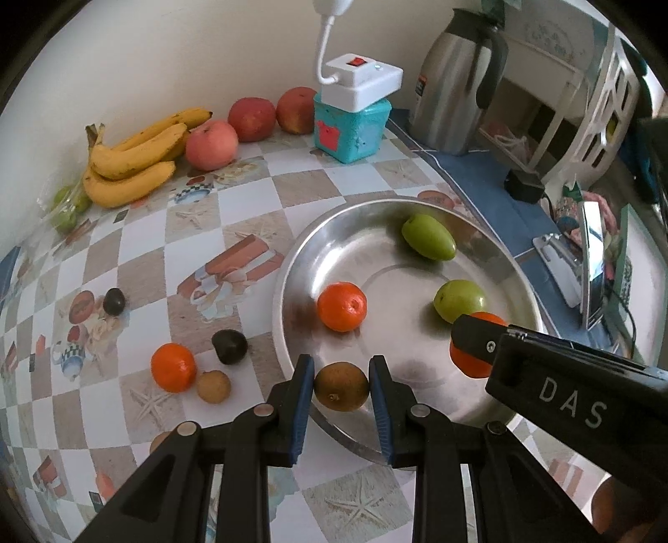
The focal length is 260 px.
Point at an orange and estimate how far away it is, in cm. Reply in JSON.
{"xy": [342, 302], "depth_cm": 18.1}
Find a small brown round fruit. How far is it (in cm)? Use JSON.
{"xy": [214, 387], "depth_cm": 15.2}
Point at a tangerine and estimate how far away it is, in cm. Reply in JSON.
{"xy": [172, 362], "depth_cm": 14.8}
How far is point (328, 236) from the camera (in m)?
0.218
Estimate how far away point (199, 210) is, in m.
0.247
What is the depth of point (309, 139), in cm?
33.4
